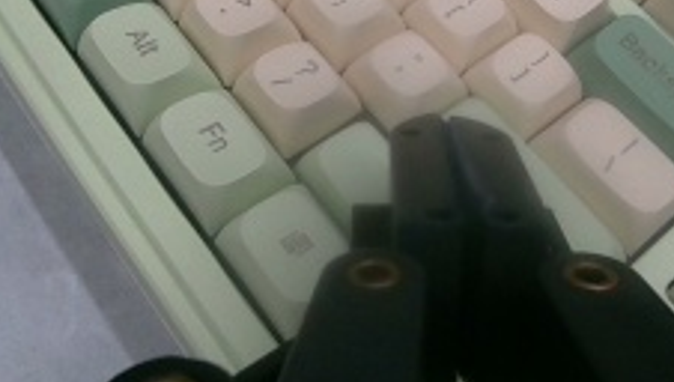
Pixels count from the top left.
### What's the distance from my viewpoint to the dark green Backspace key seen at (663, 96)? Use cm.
11.7 cm

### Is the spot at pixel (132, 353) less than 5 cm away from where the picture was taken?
no

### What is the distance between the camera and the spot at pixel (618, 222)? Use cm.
11.1 cm

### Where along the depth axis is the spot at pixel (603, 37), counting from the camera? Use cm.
12.2 cm

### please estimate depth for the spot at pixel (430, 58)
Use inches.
4.7 in

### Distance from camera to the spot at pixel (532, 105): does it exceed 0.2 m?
no

